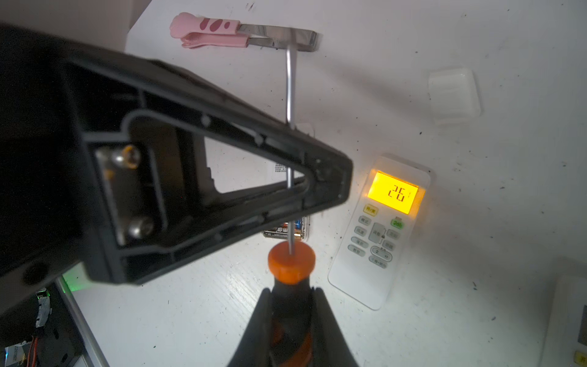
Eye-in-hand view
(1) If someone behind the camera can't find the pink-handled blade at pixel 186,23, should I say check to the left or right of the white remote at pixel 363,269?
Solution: left
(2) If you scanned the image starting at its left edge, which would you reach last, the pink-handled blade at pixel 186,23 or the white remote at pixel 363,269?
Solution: the white remote
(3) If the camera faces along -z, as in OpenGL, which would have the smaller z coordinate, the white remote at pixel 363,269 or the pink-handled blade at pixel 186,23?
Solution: the pink-handled blade
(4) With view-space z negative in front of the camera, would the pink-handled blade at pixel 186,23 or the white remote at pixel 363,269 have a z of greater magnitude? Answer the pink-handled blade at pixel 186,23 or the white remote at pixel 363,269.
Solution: the pink-handled blade
